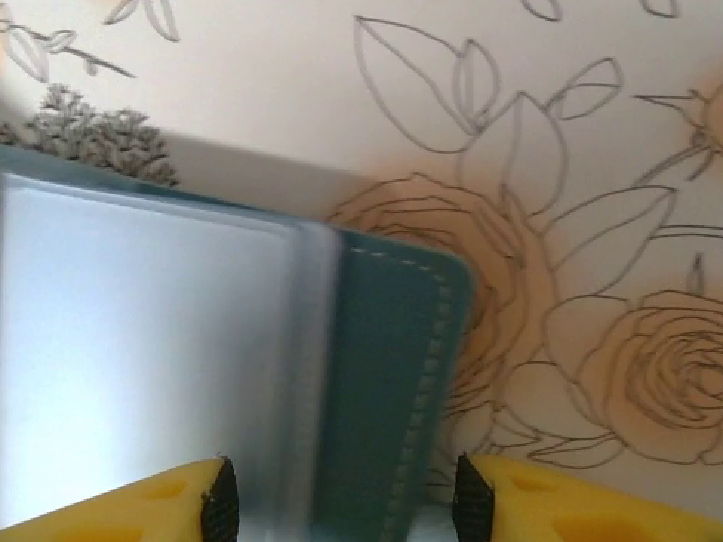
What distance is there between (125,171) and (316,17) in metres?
0.044

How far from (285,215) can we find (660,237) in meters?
0.056

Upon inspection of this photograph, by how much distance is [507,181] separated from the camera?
0.288 feet

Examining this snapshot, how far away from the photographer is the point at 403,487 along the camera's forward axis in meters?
0.093

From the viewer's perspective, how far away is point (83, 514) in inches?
2.78

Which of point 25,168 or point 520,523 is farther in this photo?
point 25,168

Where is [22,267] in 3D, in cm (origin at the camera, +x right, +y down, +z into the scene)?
(-5.9, -0.1, 9.8)

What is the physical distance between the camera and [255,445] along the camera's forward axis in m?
0.093

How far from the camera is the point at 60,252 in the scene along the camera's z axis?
95 mm

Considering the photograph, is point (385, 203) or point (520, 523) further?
point (385, 203)

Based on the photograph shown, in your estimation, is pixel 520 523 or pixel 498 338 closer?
pixel 520 523

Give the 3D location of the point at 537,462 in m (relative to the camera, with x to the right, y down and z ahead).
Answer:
(0.028, 0.031, 0.093)

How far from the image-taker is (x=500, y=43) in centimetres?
8.5

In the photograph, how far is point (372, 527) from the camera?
9.5cm

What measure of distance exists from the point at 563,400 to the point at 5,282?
3.82 inches

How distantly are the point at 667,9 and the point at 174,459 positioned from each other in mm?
102

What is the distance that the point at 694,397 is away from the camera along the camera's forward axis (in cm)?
8.6

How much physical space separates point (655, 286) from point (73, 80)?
10.3 centimetres

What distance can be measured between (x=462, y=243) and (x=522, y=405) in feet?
0.089

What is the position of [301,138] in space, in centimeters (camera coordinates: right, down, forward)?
(-1.0, -2.2, 9.4)

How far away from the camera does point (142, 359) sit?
9.4cm
